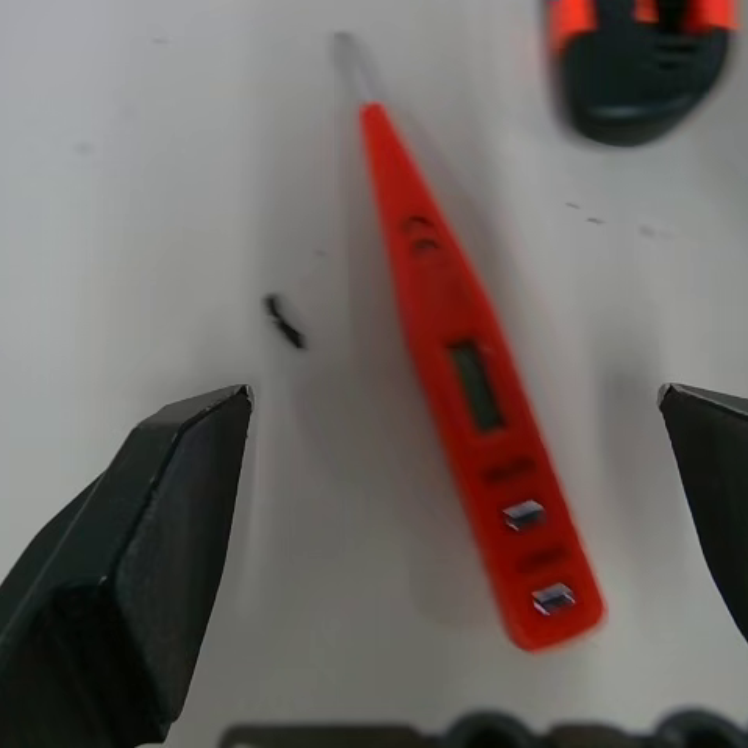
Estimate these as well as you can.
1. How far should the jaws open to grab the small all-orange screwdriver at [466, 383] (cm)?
1.6 cm
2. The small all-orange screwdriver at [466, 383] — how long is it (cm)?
12.0 cm
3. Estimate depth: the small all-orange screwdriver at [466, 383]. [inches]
4.1 in
